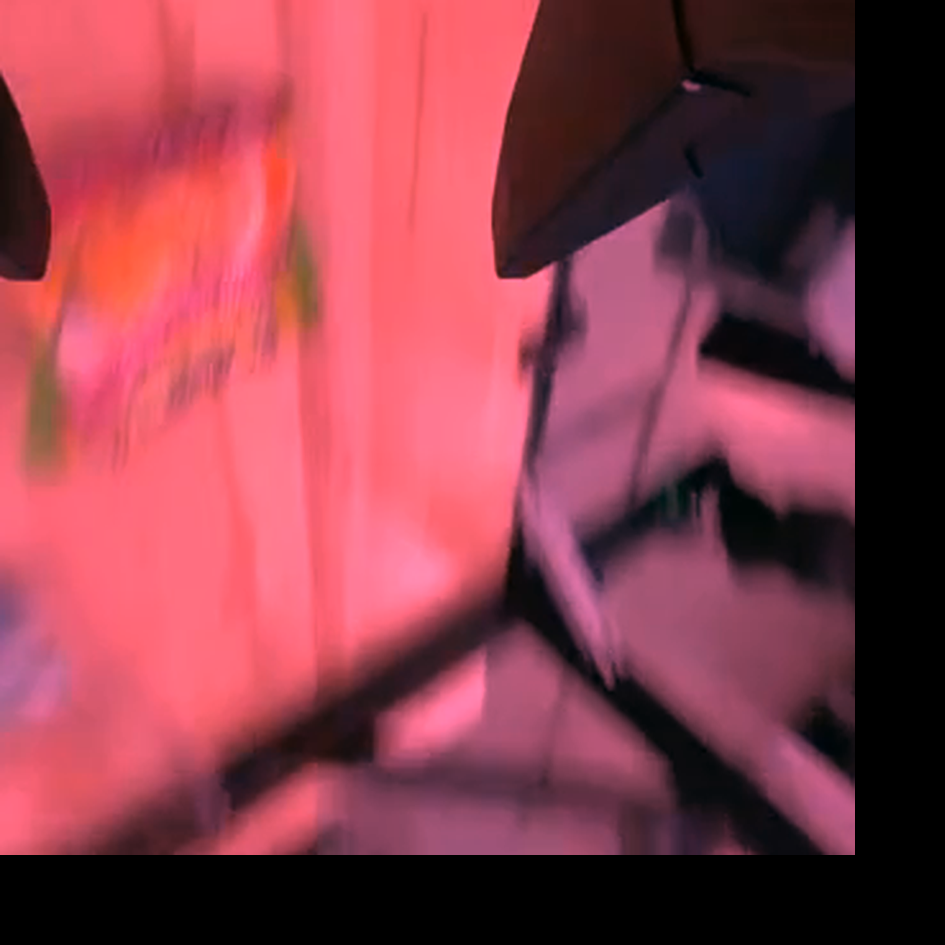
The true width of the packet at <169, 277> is 10.0 centimetres.
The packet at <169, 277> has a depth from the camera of 28.3 centimetres.
